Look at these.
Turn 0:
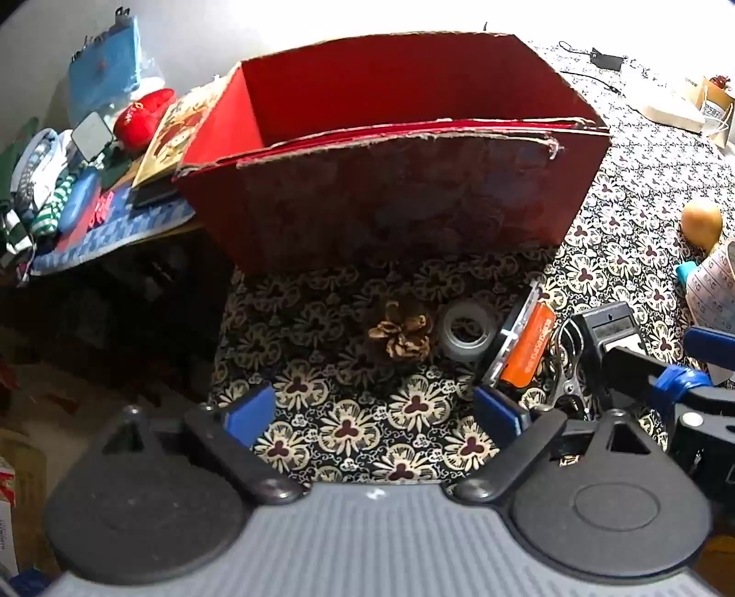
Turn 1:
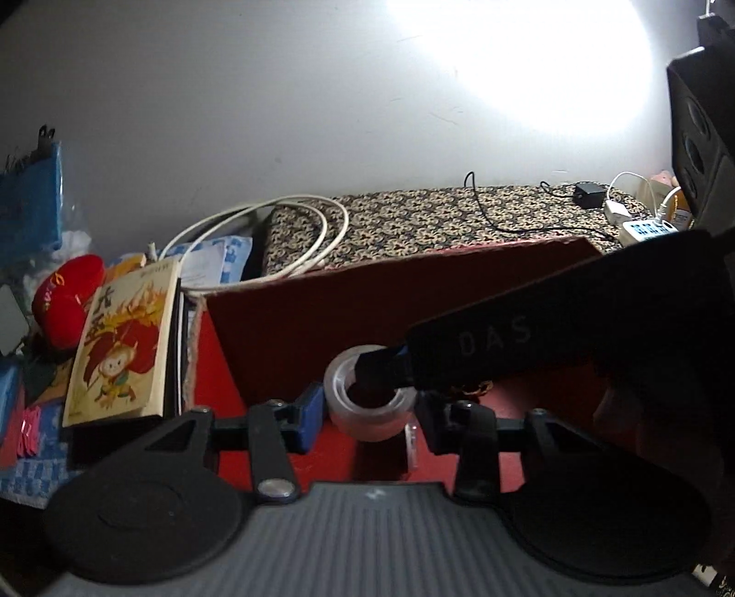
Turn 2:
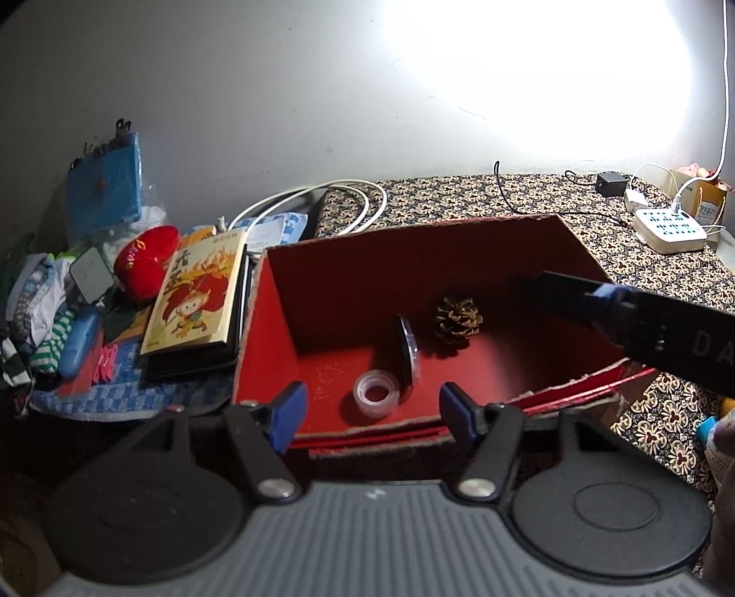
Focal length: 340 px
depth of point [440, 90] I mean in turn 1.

The depth is 46.3 cm.

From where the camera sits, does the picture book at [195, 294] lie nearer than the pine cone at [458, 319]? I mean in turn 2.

no

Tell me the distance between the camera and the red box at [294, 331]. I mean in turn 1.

I'd estimate 21.6 cm.

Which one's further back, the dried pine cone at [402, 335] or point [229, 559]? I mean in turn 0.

The more distant is the dried pine cone at [402, 335].

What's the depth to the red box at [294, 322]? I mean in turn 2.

34.3 cm, roughly.

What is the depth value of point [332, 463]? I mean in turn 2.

It's roughly 17.0 cm from the lens.

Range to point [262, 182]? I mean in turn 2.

It's about 62.4 cm away.

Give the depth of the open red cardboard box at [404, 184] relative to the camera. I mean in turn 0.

I'd say 20.0 cm.

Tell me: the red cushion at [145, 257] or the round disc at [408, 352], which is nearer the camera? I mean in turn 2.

I'd say the round disc.

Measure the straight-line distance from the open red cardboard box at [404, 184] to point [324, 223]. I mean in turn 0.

I'd say 6.4 cm.

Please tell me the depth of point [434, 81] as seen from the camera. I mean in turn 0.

29.7 cm from the camera.

